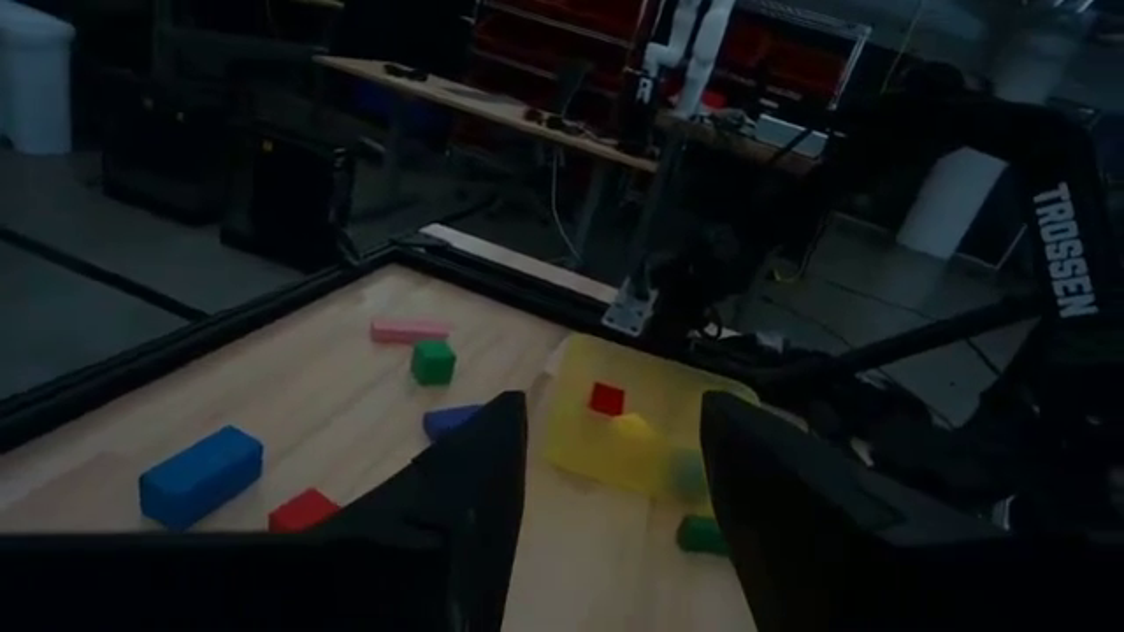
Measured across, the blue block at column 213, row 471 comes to 4.0cm.
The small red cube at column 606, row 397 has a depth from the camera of 53.2cm.
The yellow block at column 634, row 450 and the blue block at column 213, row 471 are 29.2cm apart.
